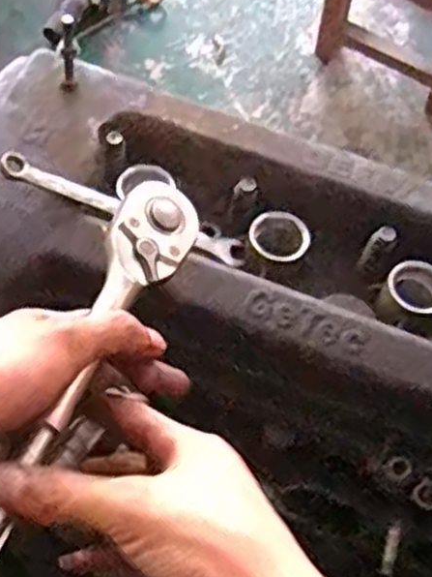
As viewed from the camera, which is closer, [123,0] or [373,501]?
[373,501]

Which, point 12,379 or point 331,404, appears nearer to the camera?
point 12,379

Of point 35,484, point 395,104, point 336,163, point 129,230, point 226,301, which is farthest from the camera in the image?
point 395,104

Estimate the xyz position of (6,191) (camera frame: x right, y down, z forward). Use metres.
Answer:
(-0.128, -0.058, 0.462)

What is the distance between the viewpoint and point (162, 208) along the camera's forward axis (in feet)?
1.294

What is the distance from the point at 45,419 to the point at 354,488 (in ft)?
0.797

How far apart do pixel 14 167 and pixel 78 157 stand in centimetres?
4.4

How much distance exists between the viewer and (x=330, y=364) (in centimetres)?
44.4

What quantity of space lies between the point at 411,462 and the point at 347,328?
9.2 cm

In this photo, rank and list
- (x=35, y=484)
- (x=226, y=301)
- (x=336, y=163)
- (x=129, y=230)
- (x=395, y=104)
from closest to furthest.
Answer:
(x=35, y=484), (x=129, y=230), (x=226, y=301), (x=336, y=163), (x=395, y=104)

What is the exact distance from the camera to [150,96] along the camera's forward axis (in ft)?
1.654

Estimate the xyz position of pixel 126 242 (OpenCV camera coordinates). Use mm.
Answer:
(-44, -22, 371)

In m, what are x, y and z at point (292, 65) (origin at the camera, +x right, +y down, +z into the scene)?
(0.121, -0.357, 1.290)

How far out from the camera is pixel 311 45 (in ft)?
4.302

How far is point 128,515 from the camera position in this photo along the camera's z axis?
266 millimetres

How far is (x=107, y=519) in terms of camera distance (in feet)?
0.881

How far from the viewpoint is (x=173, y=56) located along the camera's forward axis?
1290 mm

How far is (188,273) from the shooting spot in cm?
44.6

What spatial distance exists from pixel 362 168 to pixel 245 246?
0.286ft

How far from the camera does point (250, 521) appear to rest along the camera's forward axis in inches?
10.56

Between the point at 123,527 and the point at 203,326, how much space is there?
0.194 m

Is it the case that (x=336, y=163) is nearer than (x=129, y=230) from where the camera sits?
No

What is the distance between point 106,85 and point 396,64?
847 millimetres
